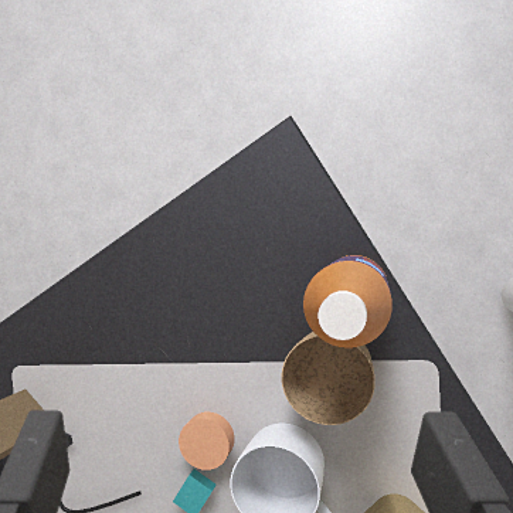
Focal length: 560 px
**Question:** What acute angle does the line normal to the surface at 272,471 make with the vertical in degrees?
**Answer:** 0°

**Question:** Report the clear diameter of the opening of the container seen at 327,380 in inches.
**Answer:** 3.1 inches

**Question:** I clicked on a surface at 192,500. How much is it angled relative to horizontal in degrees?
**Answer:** 0°

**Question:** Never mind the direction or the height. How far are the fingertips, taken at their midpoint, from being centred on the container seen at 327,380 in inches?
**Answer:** 3.0 inches

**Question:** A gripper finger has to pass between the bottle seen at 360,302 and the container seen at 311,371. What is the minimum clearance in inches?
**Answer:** 0.3 inches

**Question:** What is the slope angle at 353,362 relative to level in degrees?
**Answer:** 0°

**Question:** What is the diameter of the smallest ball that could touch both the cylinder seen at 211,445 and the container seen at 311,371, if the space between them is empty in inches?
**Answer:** 3.4 inches

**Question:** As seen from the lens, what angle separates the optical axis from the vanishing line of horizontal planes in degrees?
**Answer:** 78°

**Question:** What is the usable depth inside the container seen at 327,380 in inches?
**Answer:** 2.1 inches

